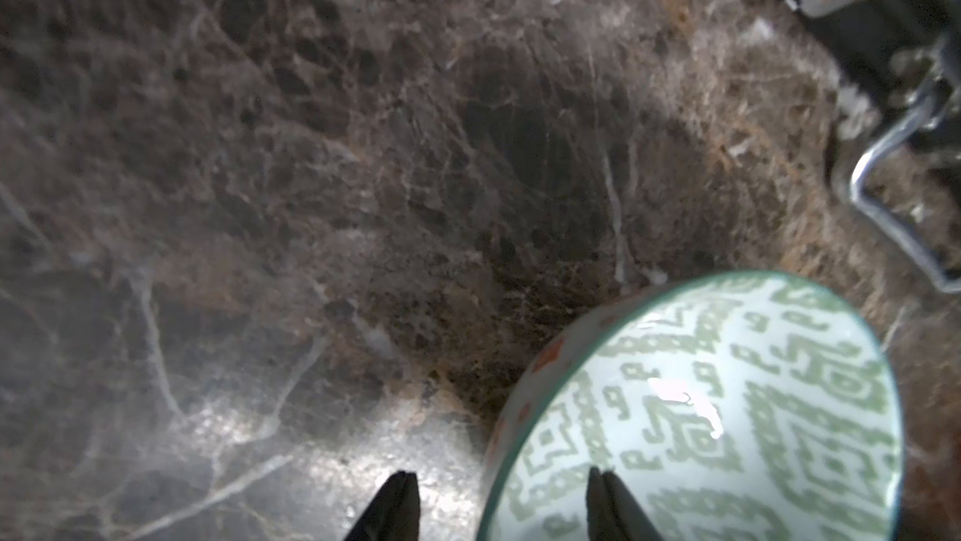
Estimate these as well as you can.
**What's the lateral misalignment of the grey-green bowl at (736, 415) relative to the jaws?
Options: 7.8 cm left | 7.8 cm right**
7.8 cm right

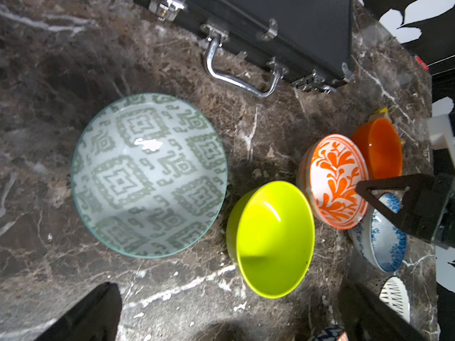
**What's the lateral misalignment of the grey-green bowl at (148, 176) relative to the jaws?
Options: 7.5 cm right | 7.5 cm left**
7.5 cm left

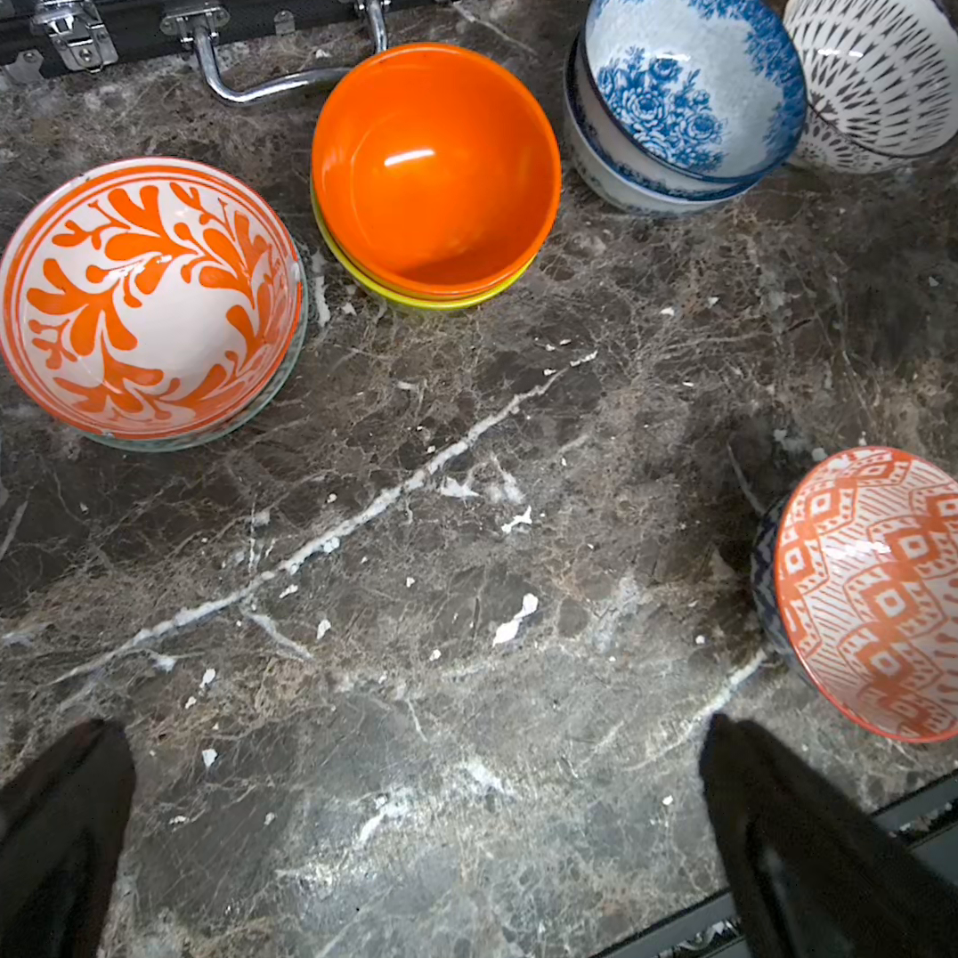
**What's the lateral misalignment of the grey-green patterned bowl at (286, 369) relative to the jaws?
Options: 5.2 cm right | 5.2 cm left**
5.2 cm left

